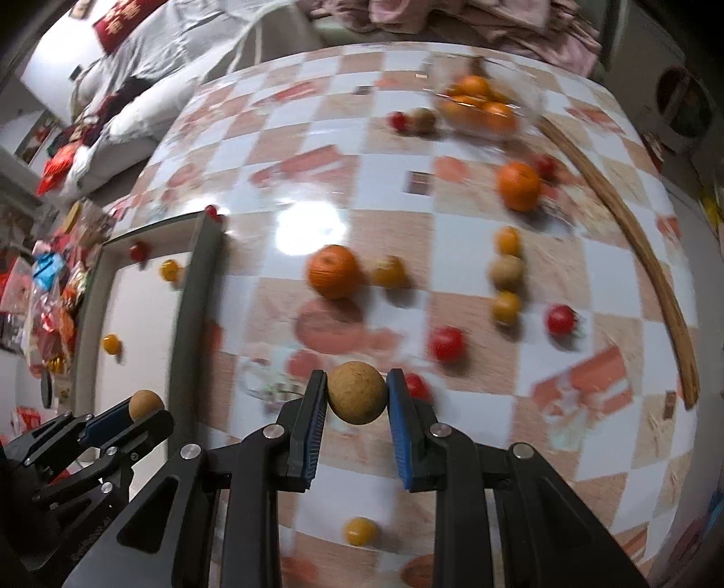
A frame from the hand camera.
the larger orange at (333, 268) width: 3.4 centimeters
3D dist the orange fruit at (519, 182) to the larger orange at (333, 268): 14.8 centimeters
